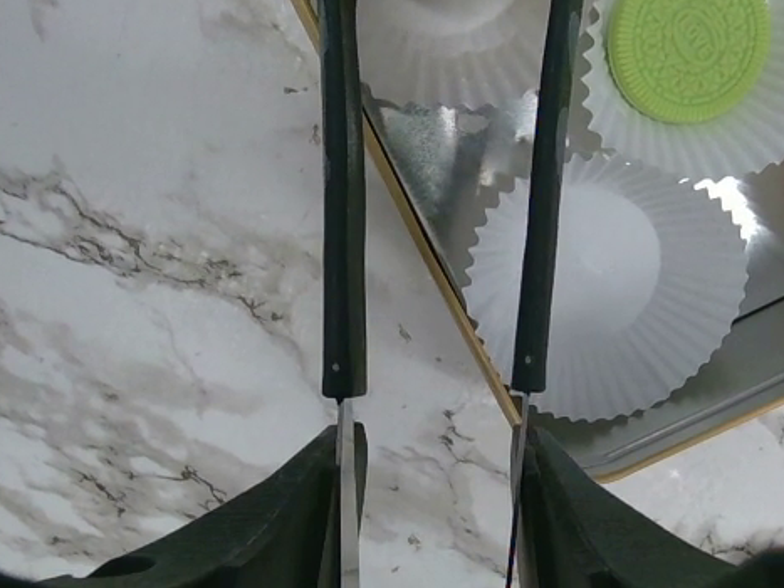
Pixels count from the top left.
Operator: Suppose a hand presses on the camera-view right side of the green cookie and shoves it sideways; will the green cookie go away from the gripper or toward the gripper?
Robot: toward the gripper
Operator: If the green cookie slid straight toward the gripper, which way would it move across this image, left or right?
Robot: left
